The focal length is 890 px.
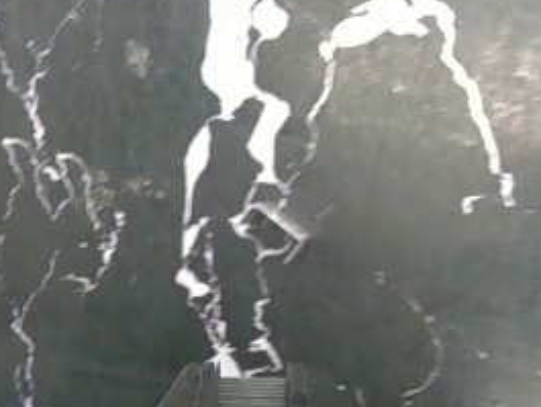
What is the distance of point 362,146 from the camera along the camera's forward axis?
0.626 ft

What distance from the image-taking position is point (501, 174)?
18.6 cm

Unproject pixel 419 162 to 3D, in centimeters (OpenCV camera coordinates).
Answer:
(3.2, -0.8, 18.9)

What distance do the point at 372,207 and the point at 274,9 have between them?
4.8 cm

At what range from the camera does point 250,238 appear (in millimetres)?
194

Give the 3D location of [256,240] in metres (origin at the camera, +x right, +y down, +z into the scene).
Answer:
(-0.003, 0.008, 0.194)

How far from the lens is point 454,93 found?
188 mm

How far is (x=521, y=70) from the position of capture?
18.6cm

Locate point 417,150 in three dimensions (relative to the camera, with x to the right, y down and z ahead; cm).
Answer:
(3.1, -1.1, 18.9)

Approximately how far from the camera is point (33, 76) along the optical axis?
0.201 m

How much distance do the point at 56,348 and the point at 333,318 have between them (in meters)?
0.064

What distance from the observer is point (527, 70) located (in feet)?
0.610

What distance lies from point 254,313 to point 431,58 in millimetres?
67

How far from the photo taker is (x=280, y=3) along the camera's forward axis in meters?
0.193

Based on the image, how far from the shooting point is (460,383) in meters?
0.188

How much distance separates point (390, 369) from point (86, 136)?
3.33 inches

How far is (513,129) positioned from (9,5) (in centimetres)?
11.5
